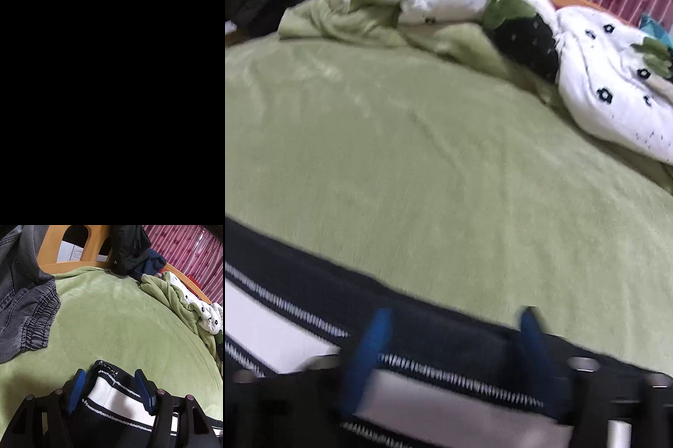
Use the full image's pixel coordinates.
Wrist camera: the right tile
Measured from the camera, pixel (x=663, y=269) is 8.8 inches away.
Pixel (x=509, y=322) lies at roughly 6.3 inches from the camera.
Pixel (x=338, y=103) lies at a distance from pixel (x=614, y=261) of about 13.5 inches.
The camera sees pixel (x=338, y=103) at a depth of 11.2 inches.
